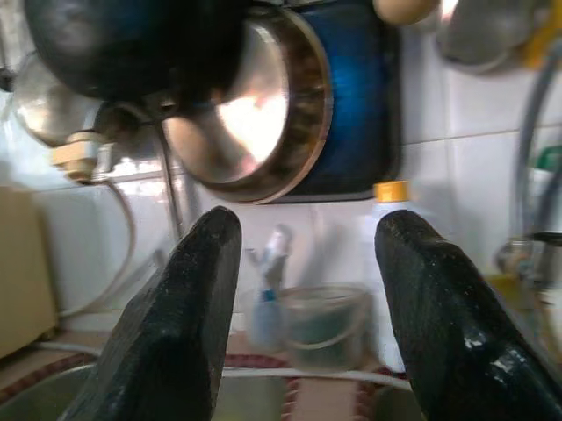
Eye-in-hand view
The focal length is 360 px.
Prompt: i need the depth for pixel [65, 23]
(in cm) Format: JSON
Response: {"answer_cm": 38.2}

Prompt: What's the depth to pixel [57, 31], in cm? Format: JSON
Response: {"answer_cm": 38.9}

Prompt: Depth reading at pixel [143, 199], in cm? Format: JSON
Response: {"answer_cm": 60.2}

